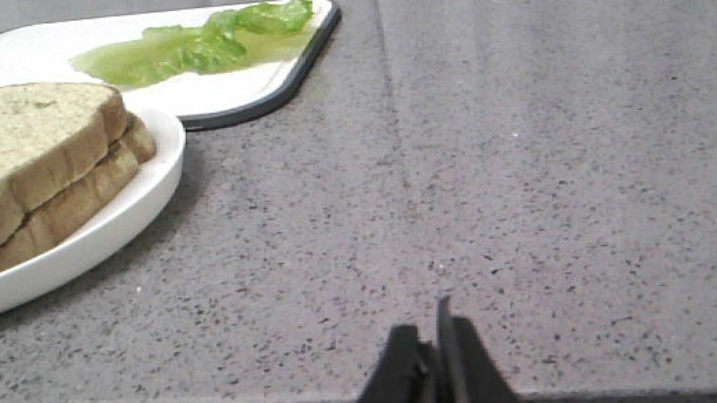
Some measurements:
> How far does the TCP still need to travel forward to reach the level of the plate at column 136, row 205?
Around 158 mm.
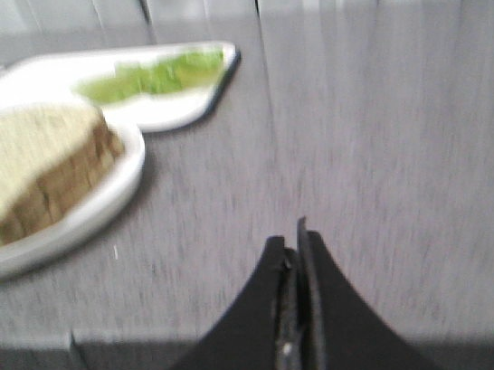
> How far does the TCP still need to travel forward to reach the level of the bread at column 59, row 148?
Around 188 mm.
